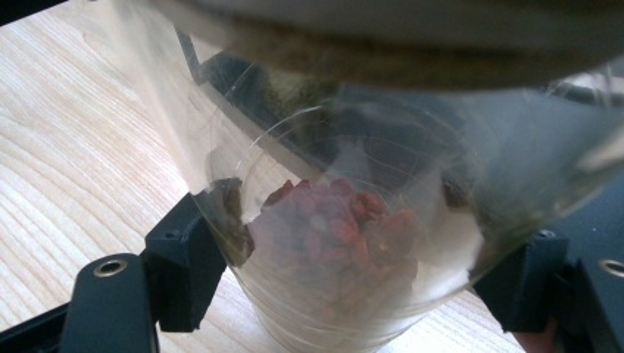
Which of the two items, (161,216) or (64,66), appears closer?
(161,216)

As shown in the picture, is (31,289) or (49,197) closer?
(31,289)

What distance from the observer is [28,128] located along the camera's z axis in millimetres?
232

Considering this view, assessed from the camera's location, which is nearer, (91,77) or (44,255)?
(44,255)

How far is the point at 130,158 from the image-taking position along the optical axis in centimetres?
22.0

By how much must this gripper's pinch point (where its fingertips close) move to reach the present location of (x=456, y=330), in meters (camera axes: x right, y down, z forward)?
(0.065, 0.072, 0.049)

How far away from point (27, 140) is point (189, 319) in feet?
0.789

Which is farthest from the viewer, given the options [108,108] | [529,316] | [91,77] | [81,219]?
[91,77]

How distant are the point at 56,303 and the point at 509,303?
20.1 cm

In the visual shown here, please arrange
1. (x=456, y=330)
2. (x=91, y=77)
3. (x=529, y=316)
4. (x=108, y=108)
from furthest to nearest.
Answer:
(x=91, y=77)
(x=108, y=108)
(x=456, y=330)
(x=529, y=316)

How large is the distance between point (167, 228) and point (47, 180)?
0.640 feet

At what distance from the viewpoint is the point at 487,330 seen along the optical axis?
0.532 ft

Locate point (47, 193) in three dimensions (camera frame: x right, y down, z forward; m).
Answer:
(-0.167, 0.011, 0.201)

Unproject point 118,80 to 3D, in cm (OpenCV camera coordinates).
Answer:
(-16.2, -8.1, 26.8)

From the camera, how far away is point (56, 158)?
21.8 centimetres

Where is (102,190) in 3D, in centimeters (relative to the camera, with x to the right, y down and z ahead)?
(-13.4, 0.9, 20.4)

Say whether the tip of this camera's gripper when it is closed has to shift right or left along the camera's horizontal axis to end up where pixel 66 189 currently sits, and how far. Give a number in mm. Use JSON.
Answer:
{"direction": "left", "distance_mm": 165}

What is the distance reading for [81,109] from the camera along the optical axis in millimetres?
245

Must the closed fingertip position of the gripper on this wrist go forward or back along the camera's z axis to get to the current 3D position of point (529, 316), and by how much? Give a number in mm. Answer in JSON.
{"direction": "back", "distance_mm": 42}

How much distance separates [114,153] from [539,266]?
24.4 centimetres

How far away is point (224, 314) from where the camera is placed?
163 mm

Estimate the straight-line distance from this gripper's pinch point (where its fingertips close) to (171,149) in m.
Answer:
0.153

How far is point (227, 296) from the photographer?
0.168 metres

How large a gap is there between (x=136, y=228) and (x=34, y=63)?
208 mm

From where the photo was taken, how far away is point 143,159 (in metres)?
0.219

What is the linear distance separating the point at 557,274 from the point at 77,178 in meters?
0.250

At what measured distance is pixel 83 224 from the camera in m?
0.189
